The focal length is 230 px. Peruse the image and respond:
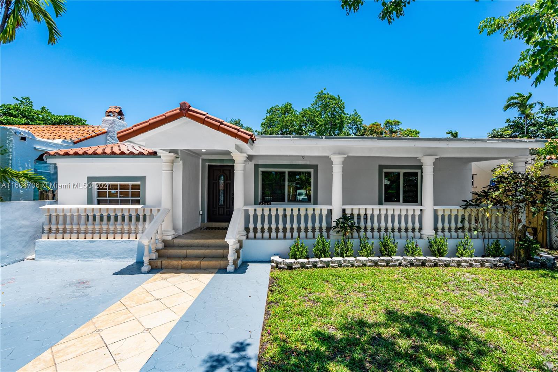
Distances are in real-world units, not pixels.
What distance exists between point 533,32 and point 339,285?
4966mm

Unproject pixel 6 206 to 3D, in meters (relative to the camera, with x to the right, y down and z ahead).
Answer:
(-7.14, 0.54, 5.94)

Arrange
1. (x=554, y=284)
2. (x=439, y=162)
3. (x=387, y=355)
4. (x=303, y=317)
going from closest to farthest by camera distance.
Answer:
(x=387, y=355), (x=303, y=317), (x=554, y=284), (x=439, y=162)

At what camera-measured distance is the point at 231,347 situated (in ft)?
9.72

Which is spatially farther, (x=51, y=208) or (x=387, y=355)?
(x=51, y=208)

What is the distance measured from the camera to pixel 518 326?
3.41 m

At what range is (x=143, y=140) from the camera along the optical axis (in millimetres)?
5406

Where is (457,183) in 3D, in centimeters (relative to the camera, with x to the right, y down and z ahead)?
(687, -11, 877)

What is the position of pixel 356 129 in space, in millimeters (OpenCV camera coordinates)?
(10506, -7544, 30625)

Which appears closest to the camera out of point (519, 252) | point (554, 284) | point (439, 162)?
point (554, 284)

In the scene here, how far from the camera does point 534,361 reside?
2.70m

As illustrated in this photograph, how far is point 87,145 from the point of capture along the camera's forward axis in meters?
10.7

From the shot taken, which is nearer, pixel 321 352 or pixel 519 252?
pixel 321 352

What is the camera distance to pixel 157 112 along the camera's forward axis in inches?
202

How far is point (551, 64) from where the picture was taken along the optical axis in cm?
280

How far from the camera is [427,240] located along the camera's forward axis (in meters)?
6.68

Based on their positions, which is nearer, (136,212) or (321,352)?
(321,352)

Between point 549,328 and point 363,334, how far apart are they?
284cm

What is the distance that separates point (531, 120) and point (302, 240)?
95.1ft

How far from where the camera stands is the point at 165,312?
3785 millimetres

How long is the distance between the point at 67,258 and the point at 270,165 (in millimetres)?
6584

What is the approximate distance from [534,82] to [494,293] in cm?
392

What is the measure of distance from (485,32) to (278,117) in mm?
27288
